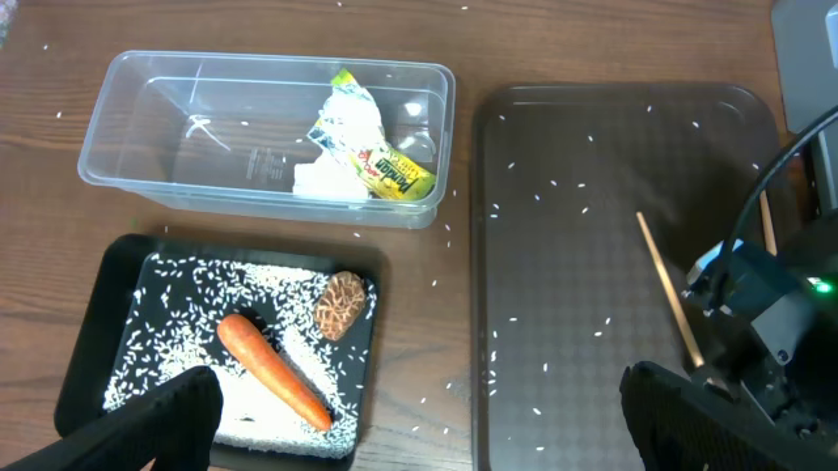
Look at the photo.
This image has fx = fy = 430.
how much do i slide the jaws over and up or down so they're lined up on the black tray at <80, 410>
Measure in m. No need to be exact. 0.31 to the left, then 0.24 down
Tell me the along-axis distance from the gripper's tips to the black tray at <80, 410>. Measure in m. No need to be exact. 0.20
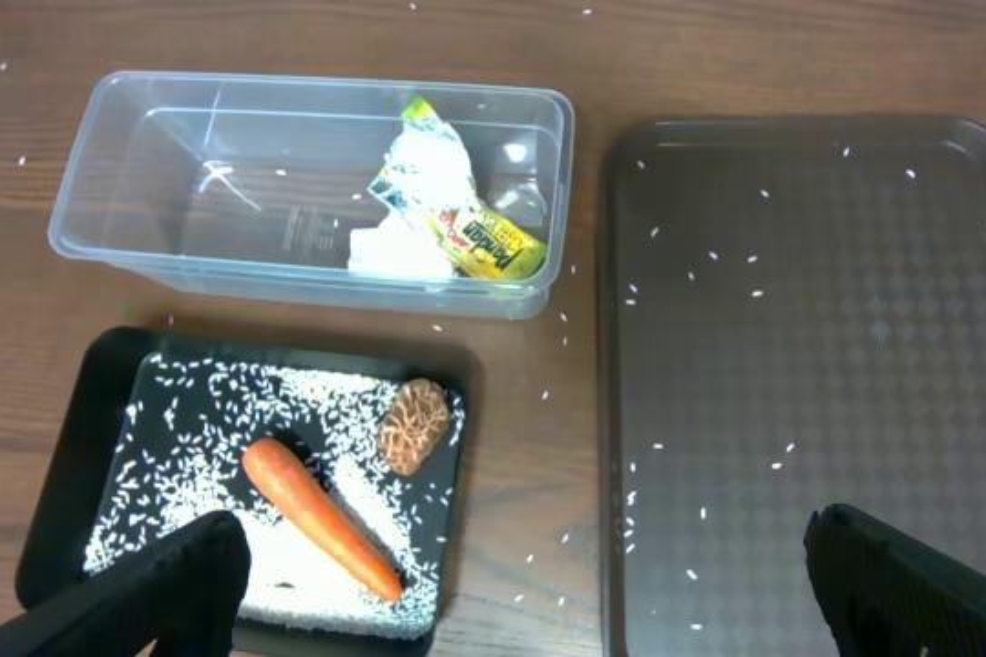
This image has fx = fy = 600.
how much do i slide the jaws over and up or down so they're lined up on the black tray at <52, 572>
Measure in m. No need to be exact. 0.31 to the left, then 0.24 down
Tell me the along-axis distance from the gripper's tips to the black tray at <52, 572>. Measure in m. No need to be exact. 0.20
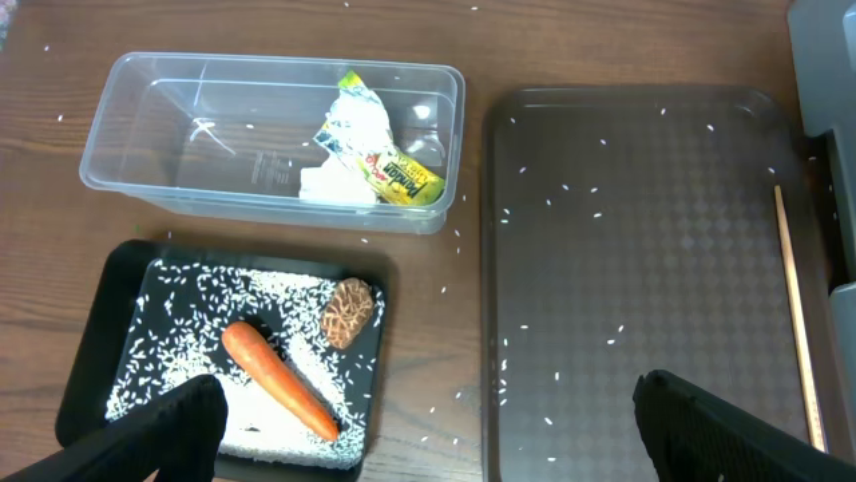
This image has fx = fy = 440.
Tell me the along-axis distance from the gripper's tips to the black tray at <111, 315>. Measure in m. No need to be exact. 0.26
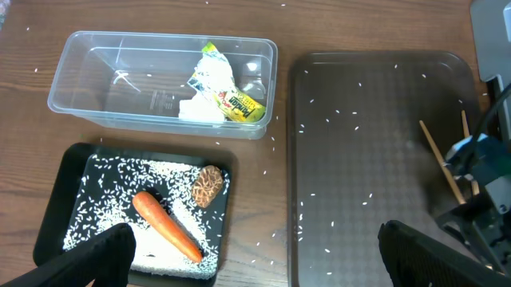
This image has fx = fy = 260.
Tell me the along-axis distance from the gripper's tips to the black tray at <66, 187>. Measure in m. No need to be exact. 0.26
